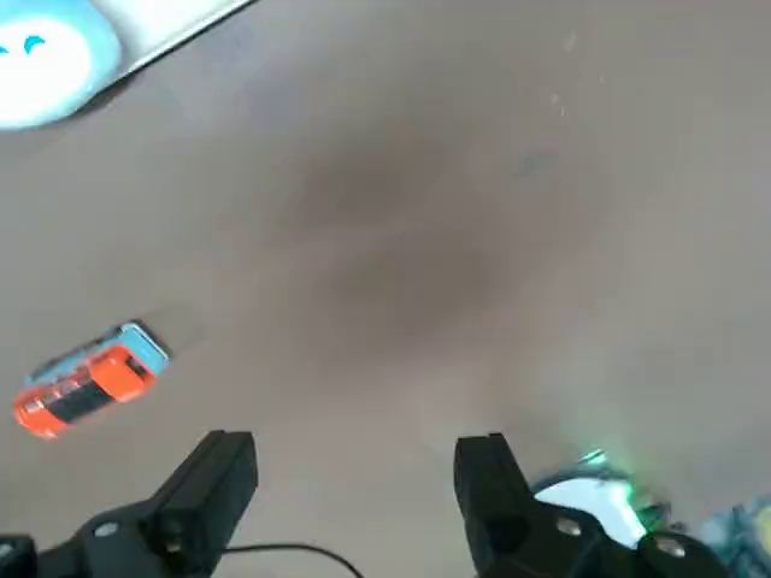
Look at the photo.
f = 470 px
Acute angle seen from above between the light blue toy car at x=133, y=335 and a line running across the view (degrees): 6
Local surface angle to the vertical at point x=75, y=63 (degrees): 61
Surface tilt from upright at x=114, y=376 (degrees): 76
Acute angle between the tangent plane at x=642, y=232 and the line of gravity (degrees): 90
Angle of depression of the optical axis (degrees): 60
